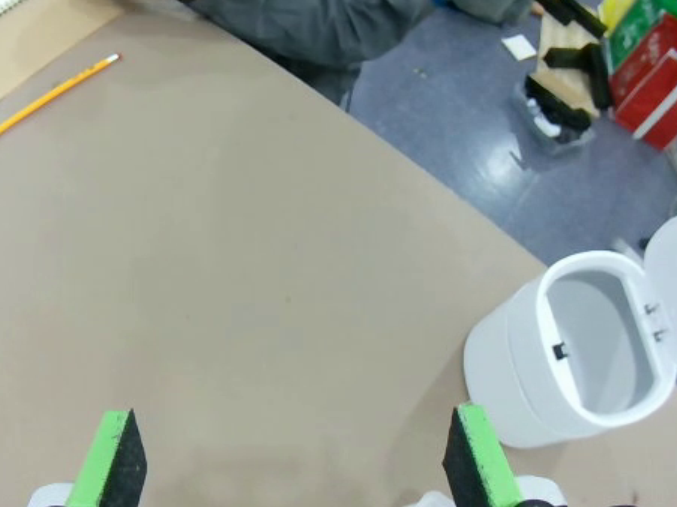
<question>For the spot at pixel (601, 335) and the spot at pixel (165, 141), whose distance to the camera is larger?</question>
<answer>The spot at pixel (165, 141)</answer>
<question>Estimate, in the real 3D scene, the distance from the spot at pixel (547, 165) to the spot at pixel (111, 179).</question>
<answer>Approximately 161.7 cm</answer>
<question>Is the camera more than 20 cm away from the spot at pixel (111, 179)?</question>
<answer>Yes</answer>
<question>Please tell me the depth of the spot at pixel (437, 332) as seen from the camera.</question>
<answer>Approximately 48.9 cm</answer>
<question>Estimate the true distance between the spot at pixel (643, 503) and the spot at pixel (376, 239).</question>
<answer>Approximately 38.6 cm</answer>
<question>How much distance separates the camera from the spot at pixel (376, 239)?</question>
<answer>Approximately 51.7 cm</answer>
<question>distance from the spot at pixel (437, 332) to the spot at pixel (165, 141)?</question>
<answer>Approximately 32.2 cm</answer>
